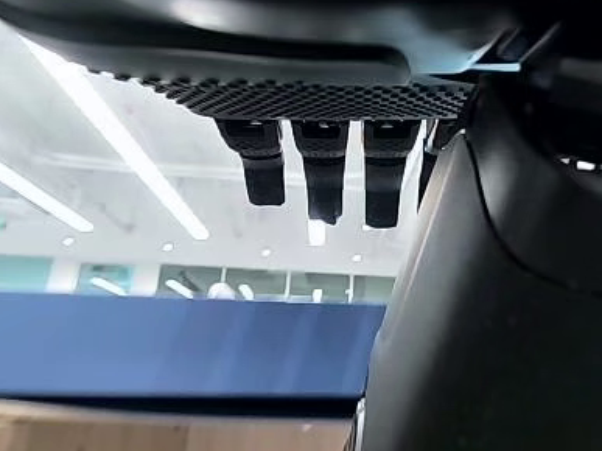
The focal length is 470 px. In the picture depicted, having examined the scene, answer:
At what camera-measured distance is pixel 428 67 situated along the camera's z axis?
6.2cm

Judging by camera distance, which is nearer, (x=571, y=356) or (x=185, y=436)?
(x=571, y=356)

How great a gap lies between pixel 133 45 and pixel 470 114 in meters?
0.046

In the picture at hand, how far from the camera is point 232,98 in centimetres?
8.4

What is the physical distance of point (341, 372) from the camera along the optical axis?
0.198 m

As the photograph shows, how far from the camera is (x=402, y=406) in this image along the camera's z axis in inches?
2.82

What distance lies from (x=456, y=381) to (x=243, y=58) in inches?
2.06

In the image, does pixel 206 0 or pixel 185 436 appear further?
pixel 185 436

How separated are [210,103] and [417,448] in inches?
2.60

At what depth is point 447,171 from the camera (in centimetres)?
6.3

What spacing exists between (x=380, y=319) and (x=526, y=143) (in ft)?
0.529

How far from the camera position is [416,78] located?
6.9 cm

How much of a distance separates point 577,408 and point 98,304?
18.7cm

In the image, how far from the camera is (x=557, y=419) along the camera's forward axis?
0.200ft

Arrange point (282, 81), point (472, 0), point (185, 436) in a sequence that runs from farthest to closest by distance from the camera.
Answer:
point (185, 436), point (282, 81), point (472, 0)

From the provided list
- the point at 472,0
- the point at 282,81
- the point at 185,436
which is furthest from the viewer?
the point at 185,436

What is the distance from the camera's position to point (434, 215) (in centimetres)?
6.4

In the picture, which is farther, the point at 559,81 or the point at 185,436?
the point at 185,436

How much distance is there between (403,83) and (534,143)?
20 mm

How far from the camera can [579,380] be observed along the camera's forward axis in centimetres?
5.8

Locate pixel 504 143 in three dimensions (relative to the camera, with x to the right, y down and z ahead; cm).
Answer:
(2.5, -1.0, 5.4)

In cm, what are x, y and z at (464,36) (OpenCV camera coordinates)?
(2.0, -2.3, 5.5)

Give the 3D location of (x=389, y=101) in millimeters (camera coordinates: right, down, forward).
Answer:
(15, -21, 79)
